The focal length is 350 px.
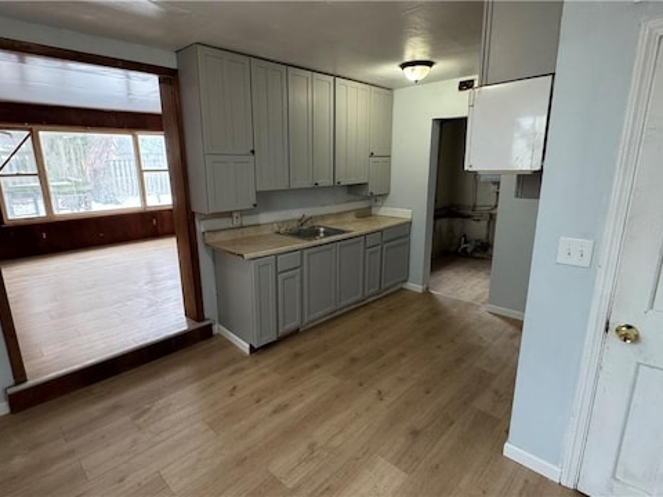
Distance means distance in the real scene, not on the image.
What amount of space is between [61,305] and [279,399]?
301 centimetres

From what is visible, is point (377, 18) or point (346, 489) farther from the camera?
point (377, 18)

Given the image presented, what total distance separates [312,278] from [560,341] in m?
2.03

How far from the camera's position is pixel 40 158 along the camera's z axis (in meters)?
5.73

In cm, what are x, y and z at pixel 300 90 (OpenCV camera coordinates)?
(-30, -149, 333)

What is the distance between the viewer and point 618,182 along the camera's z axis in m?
1.48

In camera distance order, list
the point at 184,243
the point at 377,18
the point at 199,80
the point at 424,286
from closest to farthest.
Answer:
the point at 377,18 < the point at 199,80 < the point at 184,243 < the point at 424,286

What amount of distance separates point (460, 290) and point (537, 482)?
9.41 feet

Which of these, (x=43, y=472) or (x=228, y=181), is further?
(x=228, y=181)

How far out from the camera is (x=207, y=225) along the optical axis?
315 centimetres

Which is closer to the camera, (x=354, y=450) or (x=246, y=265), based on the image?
(x=354, y=450)

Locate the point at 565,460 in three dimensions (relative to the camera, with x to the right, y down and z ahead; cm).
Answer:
(114, 104, 179)

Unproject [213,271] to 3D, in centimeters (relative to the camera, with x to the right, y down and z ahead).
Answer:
(-111, 21, 325)

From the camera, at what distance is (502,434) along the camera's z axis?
84.6 inches

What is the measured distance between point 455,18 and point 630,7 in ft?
3.42

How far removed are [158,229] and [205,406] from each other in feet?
19.3

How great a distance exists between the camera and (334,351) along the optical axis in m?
3.06

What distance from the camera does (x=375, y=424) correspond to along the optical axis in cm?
221

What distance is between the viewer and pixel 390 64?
3232mm

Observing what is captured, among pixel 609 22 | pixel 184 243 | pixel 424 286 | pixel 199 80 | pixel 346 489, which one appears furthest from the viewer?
pixel 424 286

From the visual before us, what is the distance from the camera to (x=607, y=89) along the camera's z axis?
147 cm

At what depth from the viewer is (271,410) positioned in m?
2.31

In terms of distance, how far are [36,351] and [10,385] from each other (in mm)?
616
